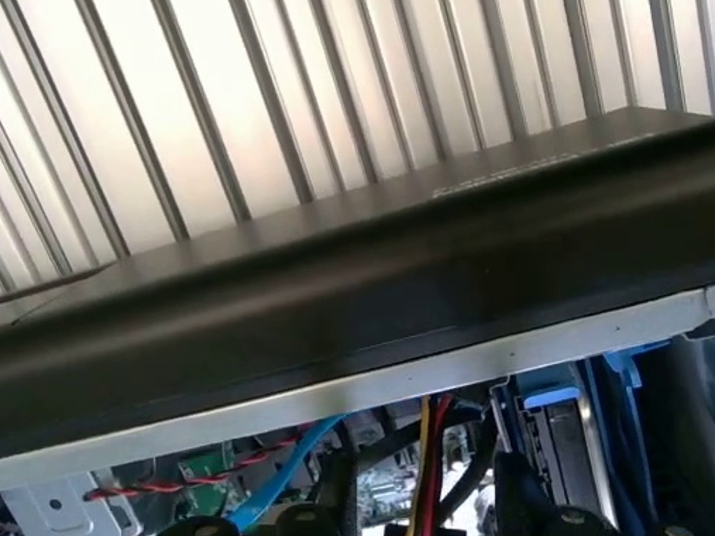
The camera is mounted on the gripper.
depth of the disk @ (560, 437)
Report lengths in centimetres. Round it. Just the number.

17

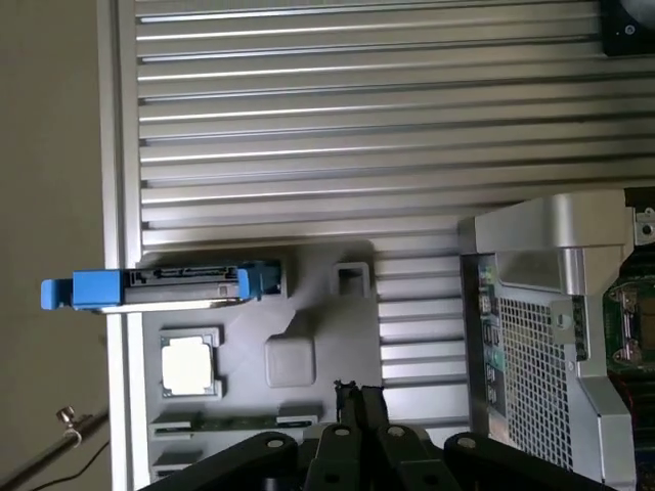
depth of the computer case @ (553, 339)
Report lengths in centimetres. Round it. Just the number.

24

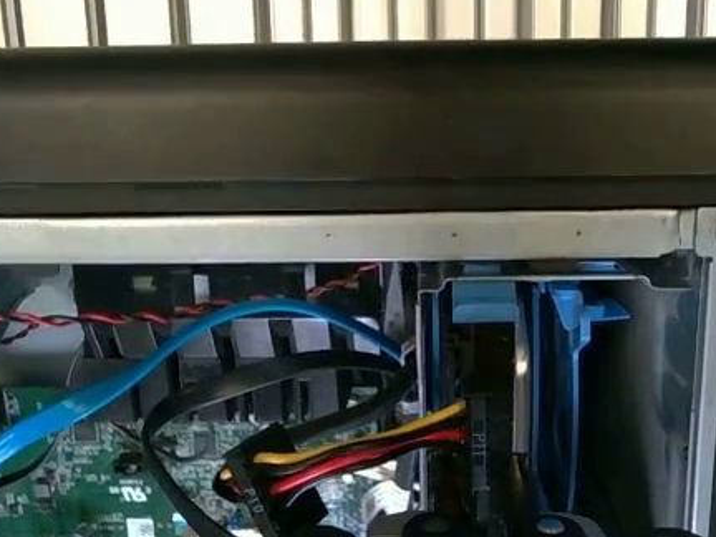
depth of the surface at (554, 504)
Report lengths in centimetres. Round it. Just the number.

20

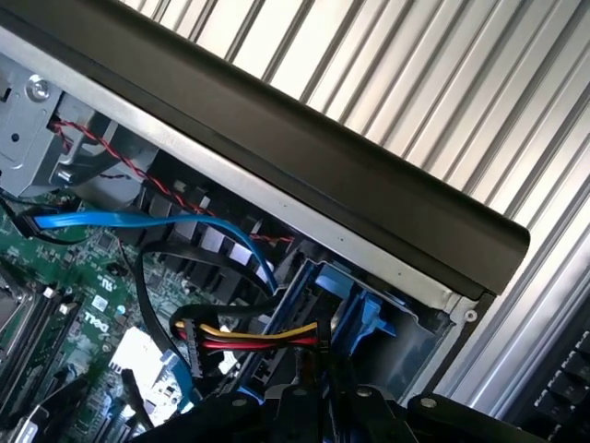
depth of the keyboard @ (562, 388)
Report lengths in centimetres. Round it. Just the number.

28

